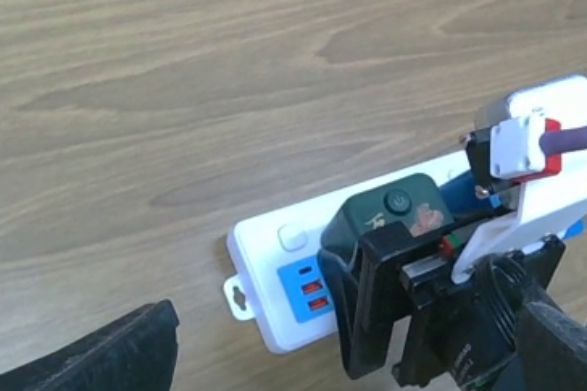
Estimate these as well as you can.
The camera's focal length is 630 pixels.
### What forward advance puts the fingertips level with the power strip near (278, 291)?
About 12.3 cm along the axis.

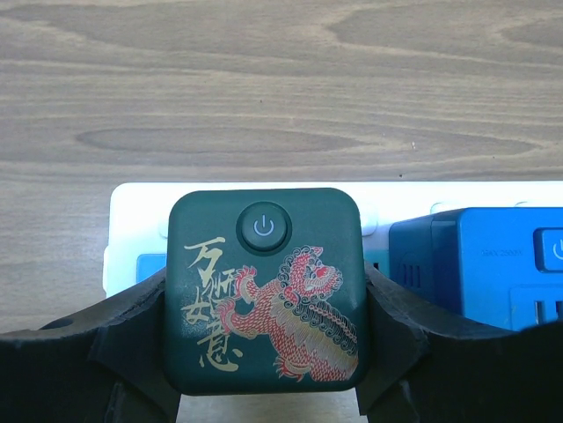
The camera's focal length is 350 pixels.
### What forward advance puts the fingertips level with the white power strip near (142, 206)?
About 2.3 cm along the axis.

